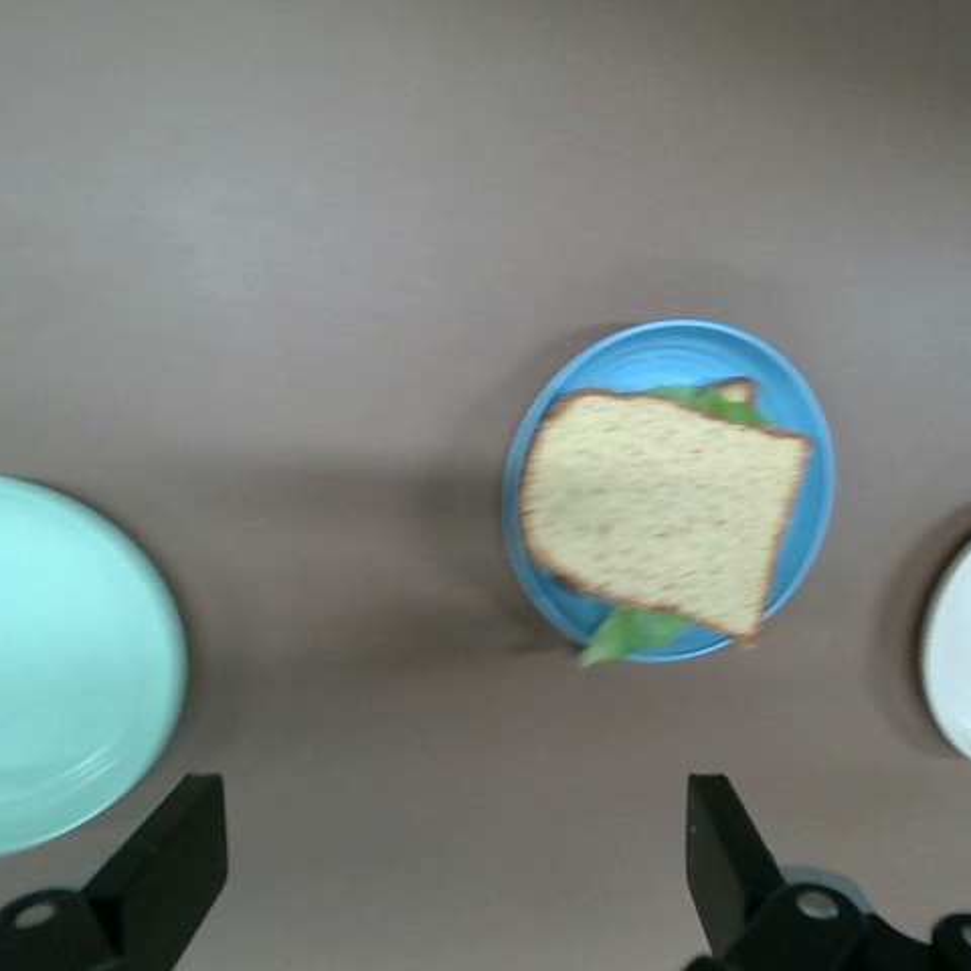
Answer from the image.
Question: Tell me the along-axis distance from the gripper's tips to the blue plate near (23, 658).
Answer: 23.5 cm

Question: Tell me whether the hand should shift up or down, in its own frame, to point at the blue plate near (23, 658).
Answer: Down

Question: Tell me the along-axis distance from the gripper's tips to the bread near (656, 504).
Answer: 25.6 cm

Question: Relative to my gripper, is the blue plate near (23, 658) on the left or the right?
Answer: Left

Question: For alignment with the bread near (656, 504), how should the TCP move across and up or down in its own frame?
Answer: Right: 8.8 cm / up: 3.4 cm

